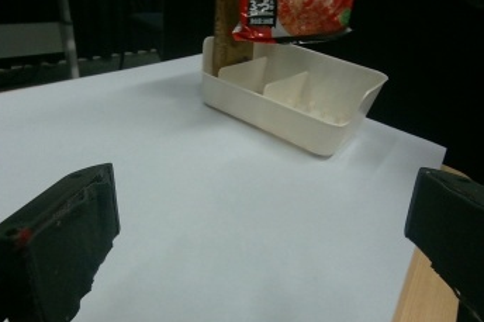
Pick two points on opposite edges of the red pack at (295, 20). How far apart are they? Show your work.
Physical size: about 12.9 cm
Edge pixels: (241, 20), (348, 20)
Size in the image = 348 - 241 = 107 px
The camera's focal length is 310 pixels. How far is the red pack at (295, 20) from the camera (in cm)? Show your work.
Depth = focal length * physical size / size in the image = 310 * 12.9 / 107 = 37.4 cm
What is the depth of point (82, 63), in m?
2.18
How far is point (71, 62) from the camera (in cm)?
166.5
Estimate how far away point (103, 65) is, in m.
2.23
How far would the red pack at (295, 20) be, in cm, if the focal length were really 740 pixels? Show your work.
Depth = focal length * physical size / size in the image = 740 * 12.9 / 107 = 89.2 cm
